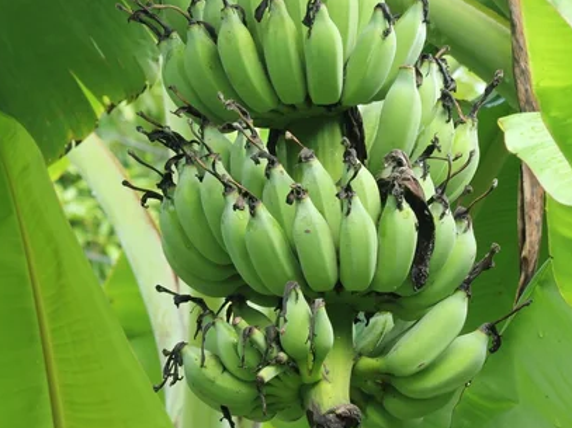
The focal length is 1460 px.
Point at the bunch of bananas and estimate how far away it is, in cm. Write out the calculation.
Pixel: (274, 32)
Endpoints: (122, 7), (420, 49)
Size in pixels = sqrt((420 - 122)^2 + (49 - 7)^2) = 301 px
Actual size ≈ 26.7 cm
Depth = focal length * actual size / size in pixels = 1460 * 26.7 / 301 = 129.5 cm
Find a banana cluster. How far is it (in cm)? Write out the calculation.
Pixel: (325, 214)
Endpoints: (162, 222), (465, 208)
Size in pixels = sqrt((465 - 162)^2 + (222 - 208)^2) = 303 px
Actual size ≈ 25.7 cm
Depth = focal length * actual size / size in pixels = 1460 * 25.7 / 303 = 123.8 cm
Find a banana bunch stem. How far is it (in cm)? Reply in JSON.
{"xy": [335, 388], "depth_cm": 120.5}
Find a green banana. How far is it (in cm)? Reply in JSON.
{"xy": [413, 27], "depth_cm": 131.1}
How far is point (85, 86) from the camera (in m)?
1.87
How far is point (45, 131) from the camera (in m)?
1.86
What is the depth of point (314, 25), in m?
1.25
